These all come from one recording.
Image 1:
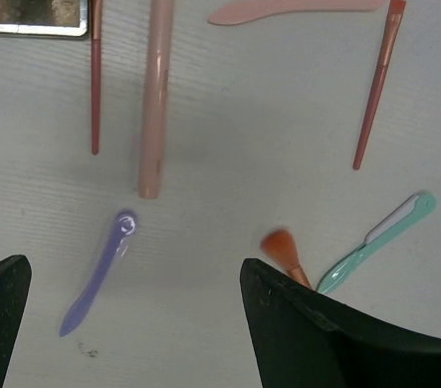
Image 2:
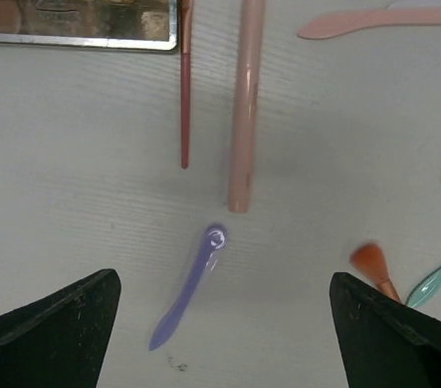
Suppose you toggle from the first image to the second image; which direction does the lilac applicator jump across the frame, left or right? Right
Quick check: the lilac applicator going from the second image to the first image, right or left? Left
